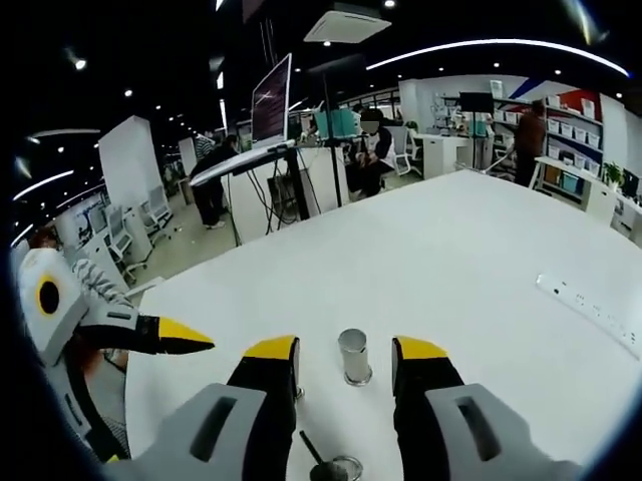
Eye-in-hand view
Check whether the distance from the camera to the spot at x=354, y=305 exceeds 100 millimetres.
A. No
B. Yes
B.
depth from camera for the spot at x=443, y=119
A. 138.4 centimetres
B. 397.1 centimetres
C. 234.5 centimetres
B.
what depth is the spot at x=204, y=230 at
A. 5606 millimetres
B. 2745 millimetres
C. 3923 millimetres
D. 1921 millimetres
B.
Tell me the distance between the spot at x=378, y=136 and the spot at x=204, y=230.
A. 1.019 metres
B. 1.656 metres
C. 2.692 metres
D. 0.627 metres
C.
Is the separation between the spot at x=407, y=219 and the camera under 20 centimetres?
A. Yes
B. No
B.
